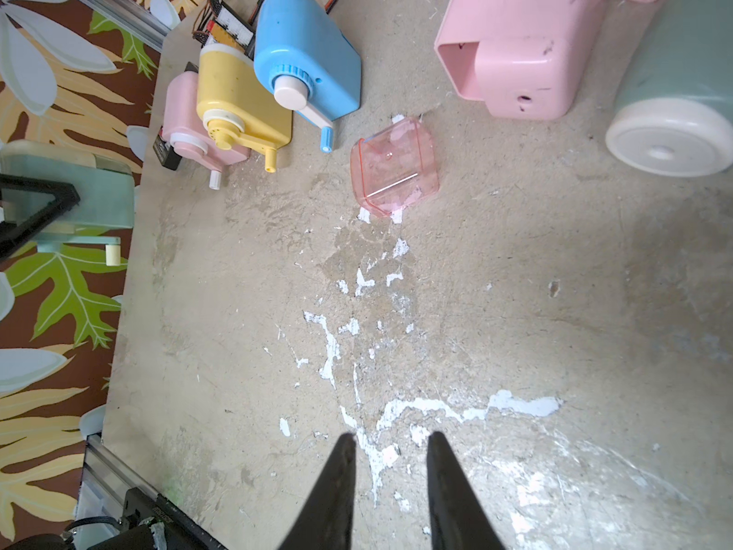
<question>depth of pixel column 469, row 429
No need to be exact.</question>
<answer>20 cm.</answer>
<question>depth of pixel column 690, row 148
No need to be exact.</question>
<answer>12 cm.</answer>
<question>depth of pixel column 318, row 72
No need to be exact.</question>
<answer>25 cm.</answer>
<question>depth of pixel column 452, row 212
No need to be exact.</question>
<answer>22 cm.</answer>
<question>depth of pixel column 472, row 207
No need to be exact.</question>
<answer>21 cm.</answer>
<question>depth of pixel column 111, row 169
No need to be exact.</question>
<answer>32 cm.</answer>
